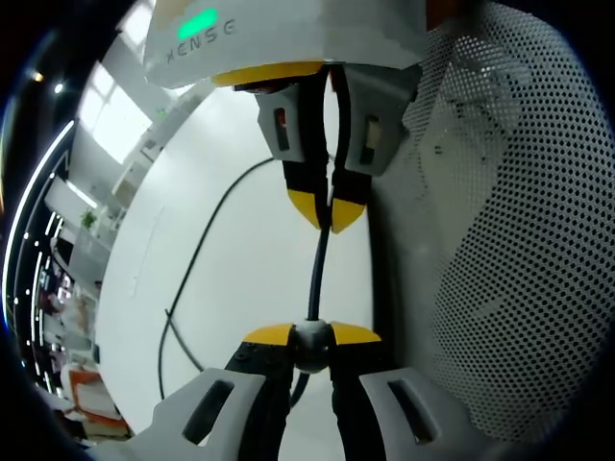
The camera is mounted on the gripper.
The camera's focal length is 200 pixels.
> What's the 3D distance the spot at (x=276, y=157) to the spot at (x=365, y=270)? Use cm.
14.3 cm.
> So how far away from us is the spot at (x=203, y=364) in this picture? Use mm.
213 mm.
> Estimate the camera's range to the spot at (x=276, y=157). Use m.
0.117 m.
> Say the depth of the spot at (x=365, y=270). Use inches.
8.0 in.
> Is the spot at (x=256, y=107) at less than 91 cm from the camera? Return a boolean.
True
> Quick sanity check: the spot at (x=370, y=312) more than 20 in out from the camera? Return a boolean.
False
